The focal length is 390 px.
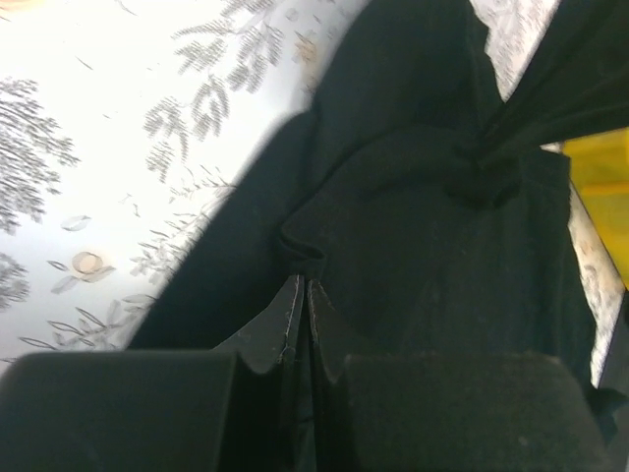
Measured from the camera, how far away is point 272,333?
0.294 ft

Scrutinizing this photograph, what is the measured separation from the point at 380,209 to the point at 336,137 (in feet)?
0.148

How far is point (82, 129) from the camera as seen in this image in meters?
0.129

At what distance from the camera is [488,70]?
0.246 m

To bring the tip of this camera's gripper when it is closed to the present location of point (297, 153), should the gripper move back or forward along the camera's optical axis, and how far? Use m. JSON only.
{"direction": "forward", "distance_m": 0.024}

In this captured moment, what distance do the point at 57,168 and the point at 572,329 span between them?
0.380m

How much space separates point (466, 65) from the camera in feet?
0.722

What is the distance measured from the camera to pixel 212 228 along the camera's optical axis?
0.155 meters

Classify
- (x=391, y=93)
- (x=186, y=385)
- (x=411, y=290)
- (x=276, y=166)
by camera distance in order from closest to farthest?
(x=186, y=385) < (x=276, y=166) < (x=391, y=93) < (x=411, y=290)

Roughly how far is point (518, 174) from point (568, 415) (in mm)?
246

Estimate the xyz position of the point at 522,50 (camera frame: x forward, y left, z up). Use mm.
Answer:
(285, -161, 141)

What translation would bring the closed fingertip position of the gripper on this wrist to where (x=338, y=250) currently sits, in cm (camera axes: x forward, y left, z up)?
(3.5, -1.6, 1.3)

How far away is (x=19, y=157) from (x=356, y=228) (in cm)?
13.7

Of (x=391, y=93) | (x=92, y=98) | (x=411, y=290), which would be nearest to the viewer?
(x=92, y=98)

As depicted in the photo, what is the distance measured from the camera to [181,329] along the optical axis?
148 millimetres

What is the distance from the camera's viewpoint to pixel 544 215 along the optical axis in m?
0.288

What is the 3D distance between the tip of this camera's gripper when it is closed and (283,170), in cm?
5.4

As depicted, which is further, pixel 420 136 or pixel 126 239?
pixel 420 136

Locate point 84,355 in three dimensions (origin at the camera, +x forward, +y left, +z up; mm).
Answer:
(34, 20, -10)

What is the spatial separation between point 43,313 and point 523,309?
298 mm

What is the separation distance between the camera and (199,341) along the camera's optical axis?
0.152 m

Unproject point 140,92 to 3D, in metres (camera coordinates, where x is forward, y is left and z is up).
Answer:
(0.139, 0.061, 0.053)

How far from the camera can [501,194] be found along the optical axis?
0.250m

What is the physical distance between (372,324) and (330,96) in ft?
0.377

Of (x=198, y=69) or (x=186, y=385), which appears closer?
(x=186, y=385)

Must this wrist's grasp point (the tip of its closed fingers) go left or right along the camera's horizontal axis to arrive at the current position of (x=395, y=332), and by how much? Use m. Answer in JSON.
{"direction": "right", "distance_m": 0.050}

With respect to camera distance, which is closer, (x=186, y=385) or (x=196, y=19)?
(x=186, y=385)
